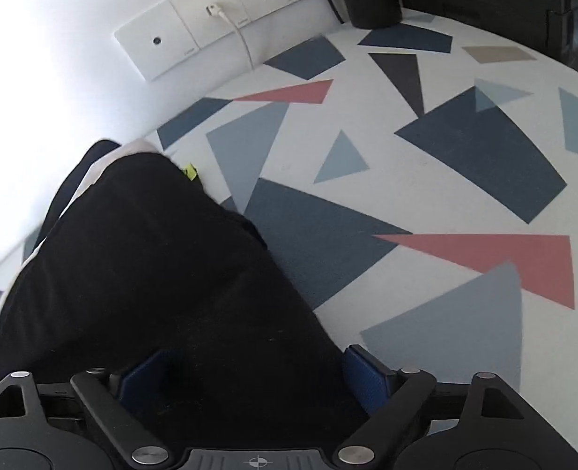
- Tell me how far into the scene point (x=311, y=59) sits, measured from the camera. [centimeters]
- approximately 44.2 centimetres
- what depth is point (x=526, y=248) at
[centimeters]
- approximately 19.5 centimetres
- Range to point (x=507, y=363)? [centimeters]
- approximately 15.9 centimetres
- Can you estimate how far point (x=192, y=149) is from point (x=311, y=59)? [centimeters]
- approximately 21.0 centimetres
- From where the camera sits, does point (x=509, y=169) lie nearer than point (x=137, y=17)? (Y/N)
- Y
